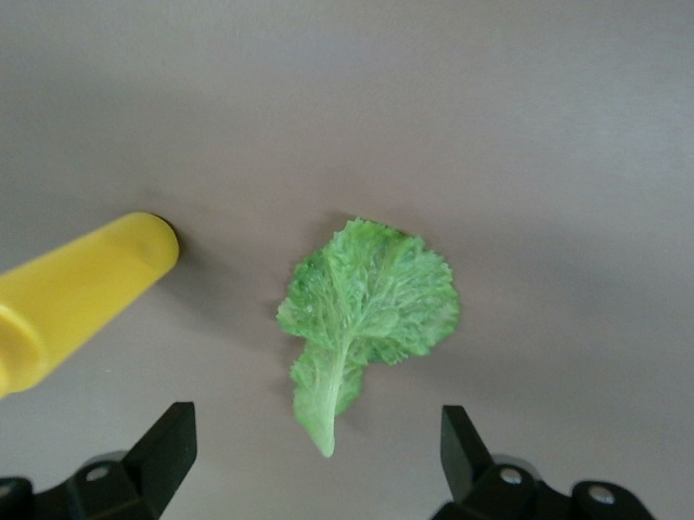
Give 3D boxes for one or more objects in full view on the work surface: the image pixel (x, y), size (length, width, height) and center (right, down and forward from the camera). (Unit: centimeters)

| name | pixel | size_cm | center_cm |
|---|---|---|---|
| green lettuce leaf | [374, 293] | [14.9, 10.5, 4.0] | [0.3, 4.7, 29.1] |

